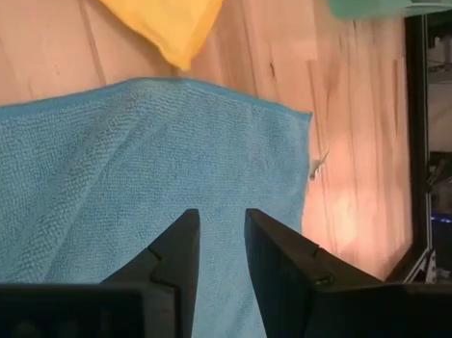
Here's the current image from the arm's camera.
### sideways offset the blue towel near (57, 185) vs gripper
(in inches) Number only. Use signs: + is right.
-3

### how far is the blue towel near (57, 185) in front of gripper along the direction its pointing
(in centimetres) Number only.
5

